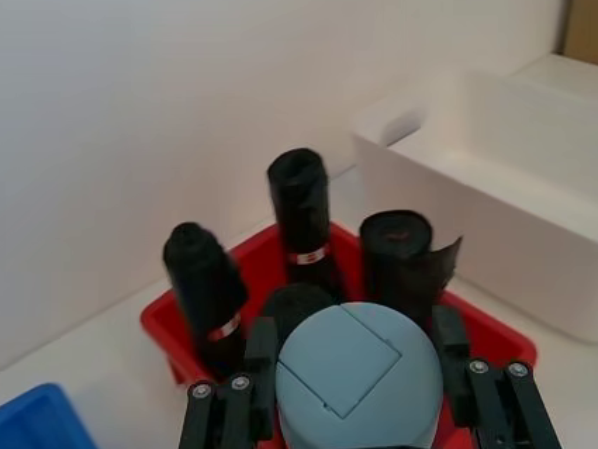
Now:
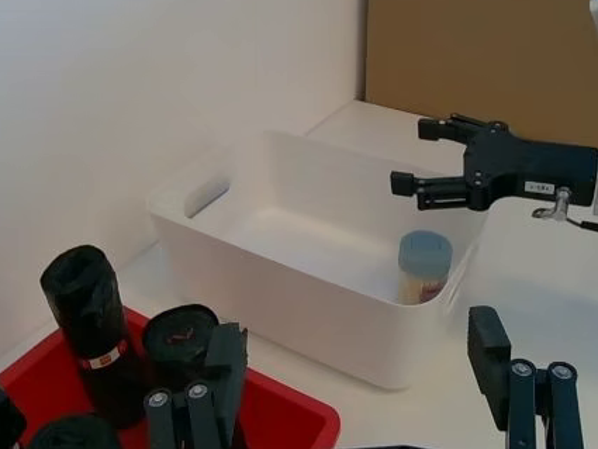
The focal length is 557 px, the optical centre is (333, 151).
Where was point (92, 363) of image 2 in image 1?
[299, 259]
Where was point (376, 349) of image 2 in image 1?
[578, 295]
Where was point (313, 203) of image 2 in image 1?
[507, 149]
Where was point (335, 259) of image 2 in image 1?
[527, 207]
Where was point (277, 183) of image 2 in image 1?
[471, 126]
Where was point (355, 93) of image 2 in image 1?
[552, 47]
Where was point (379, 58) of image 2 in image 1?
[587, 8]
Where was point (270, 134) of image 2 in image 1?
[471, 74]
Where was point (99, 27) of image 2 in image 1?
out of view
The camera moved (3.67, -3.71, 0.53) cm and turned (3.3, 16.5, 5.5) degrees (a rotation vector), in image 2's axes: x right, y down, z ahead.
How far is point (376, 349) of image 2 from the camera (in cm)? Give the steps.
Match in image 1: (578, 295)
Lens distortion: small
Corrected for the turn = (578, 295) rotated by (-3.3, -16.5, -5.5) degrees = (419, 301)
Disparity in y = 301 − 349 = -48 px
Pixels from centre = 301 − 151 = 150 px
Depth = (focal length × move down − pixels from centre × move ahead) ÷ disparity = (557 × (-3.71) − 150 × 0.53) ÷ (-48) = (-2066.47 − 79.5) ÷ (-48) = -2145.97 ÷ (-48) = 44.7 cm
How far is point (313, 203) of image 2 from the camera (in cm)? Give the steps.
Match in image 1: (507, 149)
Lens distortion: small
Corrected for the turn = (507, 149) rotated by (-3.3, -16.5, -5.5) degrees = (342, 172)
Disparity in y = 172 − 203 = -31 px
Pixels from centre = 172 − 151 = 21 px
Depth = (focal length × move down − pixels from centre × move ahead) ÷ disparity = (557 × (-3.71) − 21 × 0.53) ÷ (-31) = (-2066.47 − 11.13) ÷ (-31) = -2077.6 ÷ (-31) = 67.0 cm
